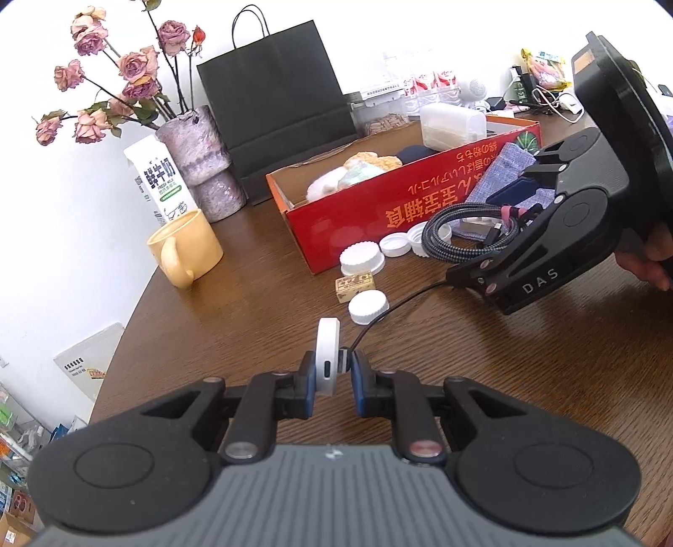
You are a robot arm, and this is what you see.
### I'd like to know the width of the cap near (x=368, y=304).
3.1 cm

### Can you tell me which is farther away, the cap near (x=368, y=304) or the red cardboard box near (x=400, y=198)?
The red cardboard box

